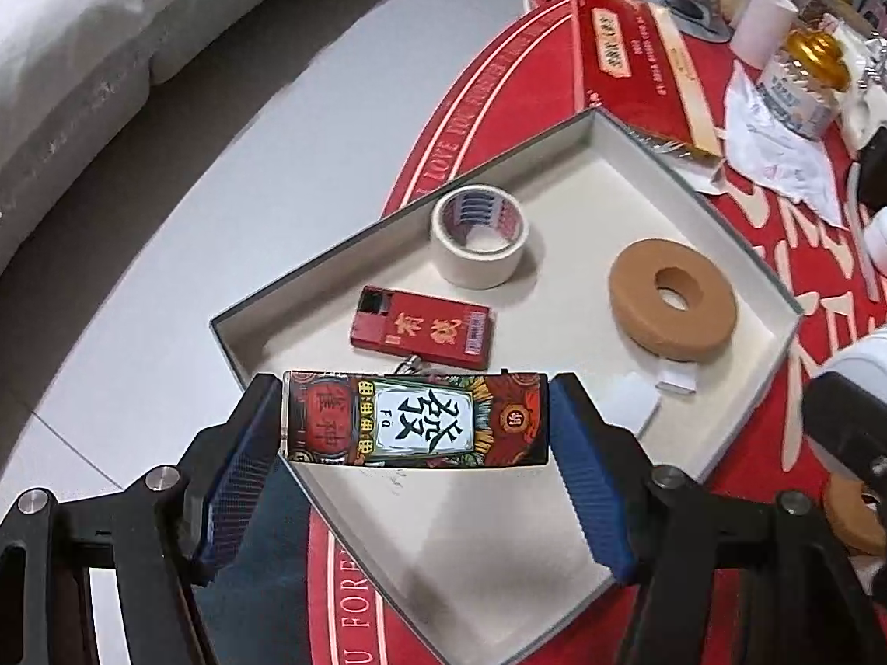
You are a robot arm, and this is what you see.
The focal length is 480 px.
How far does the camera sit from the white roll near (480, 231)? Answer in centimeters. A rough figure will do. Approximately 29 cm
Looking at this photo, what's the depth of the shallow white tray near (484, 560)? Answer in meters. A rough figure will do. Approximately 0.19 m
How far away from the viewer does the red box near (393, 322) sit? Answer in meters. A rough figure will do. Approximately 0.24 m
